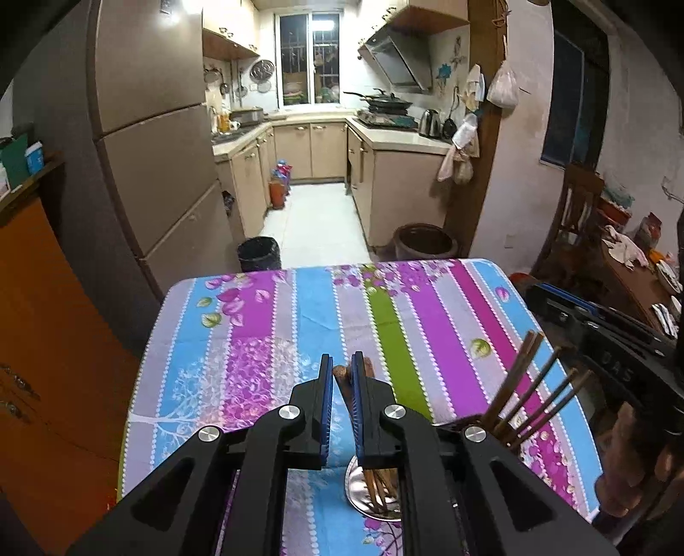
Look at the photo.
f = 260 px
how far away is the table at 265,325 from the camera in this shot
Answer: It's about 447 millimetres away.
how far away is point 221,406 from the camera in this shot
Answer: It's about 336 millimetres away.
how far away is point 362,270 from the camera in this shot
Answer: It's about 553 millimetres away.
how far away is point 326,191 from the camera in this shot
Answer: It's about 2723 millimetres away.
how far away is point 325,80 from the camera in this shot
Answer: It's about 2480 millimetres away.
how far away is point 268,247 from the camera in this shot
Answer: It's about 1563 millimetres away.
